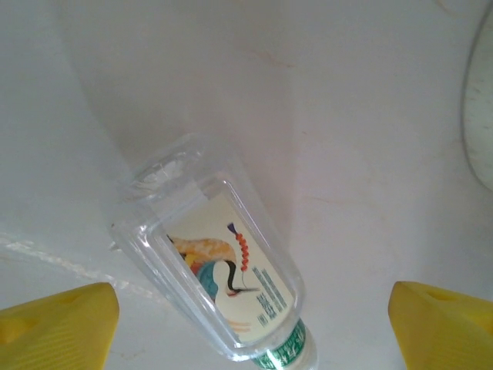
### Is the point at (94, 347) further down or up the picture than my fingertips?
Down

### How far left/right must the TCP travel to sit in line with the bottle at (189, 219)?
Left by 23mm

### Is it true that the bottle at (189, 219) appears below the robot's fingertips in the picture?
No

